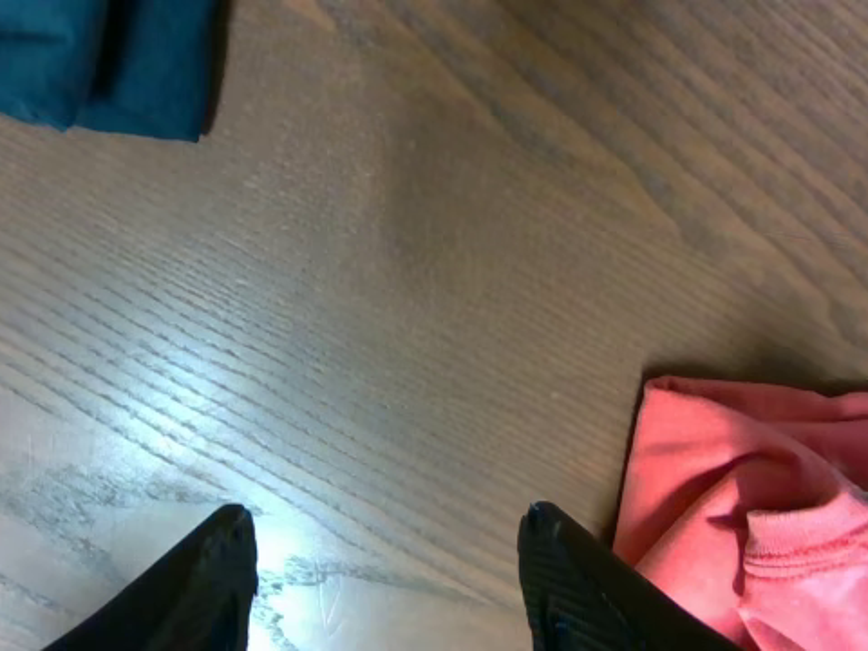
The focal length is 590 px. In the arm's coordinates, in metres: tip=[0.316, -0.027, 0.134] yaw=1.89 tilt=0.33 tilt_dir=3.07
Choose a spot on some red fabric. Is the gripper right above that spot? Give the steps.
Red fabric: at (740, 494)
Where the gripper would land: (341, 353)
Offset right in the image ≈ 0.149 m
Offset up in the image ≈ -0.048 m
Image right, in the arm's axes = (cos(yaw), sin(yaw)) = (cos(1.89), sin(1.89)) = (-0.314, 0.949)
Image up, in the arm's axes = (-sin(yaw), cos(yaw)) = (-0.949, -0.314)
Move = offset right × image right + offset up × image up = 0.149 × (-0.314, 0.949) + (-0.048) × (-0.949, -0.314) = (-0.001, 0.156) m
Goal = tip + move = (0.316, -0.027) + (-0.001, 0.156) = (0.315, 0.129) m
Length of the move = √((-0.001)² + 0.156²) = 0.156 m
Lined up (within 0.02 m)? 0.156 ≥ 0.02, so no
